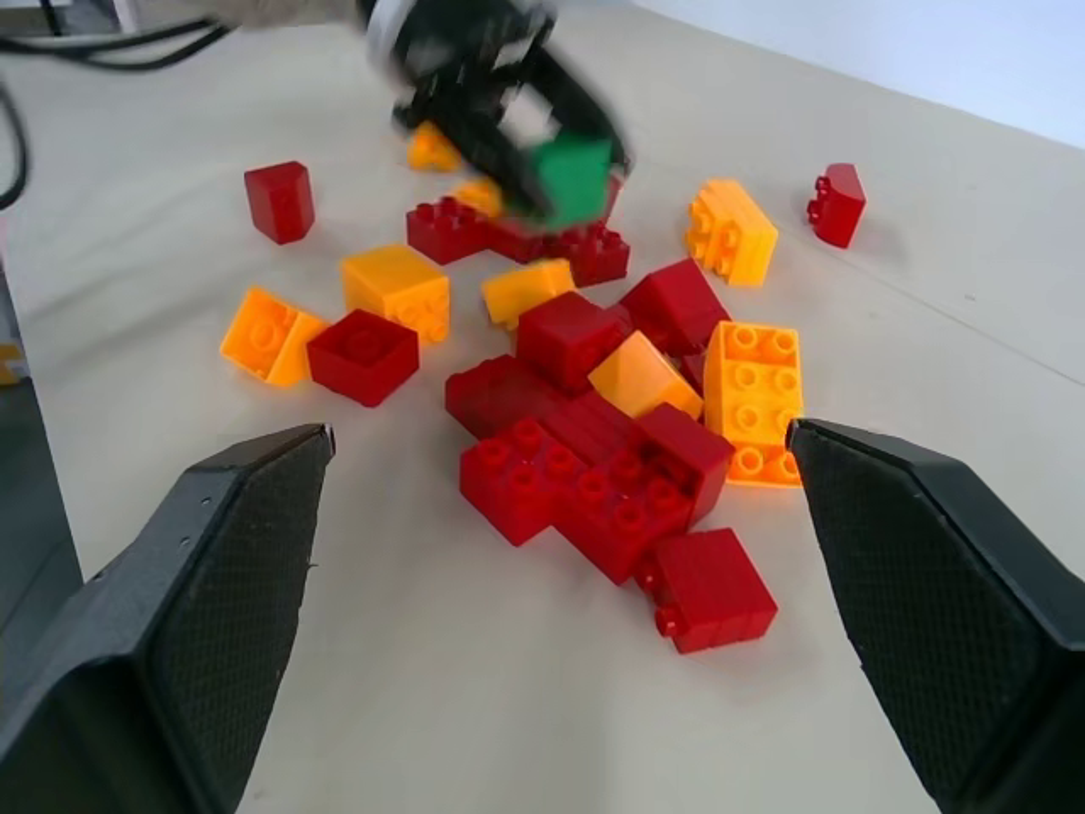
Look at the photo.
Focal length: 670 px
**If the orange brick at <268, 334> started tipping sideways toward the green block at <570, 165>, which side of the orange brick at <268, 334>, right or left as the camera sees it, would need a brace?
[A] left
[B] right**
[B]

**To crop away whatever lies beyond the orange brick at <268, 334>, on the side opposite the green block at <570, 165>, which edge of the image would you trim, right or left?
[A] right
[B] left**
[B]

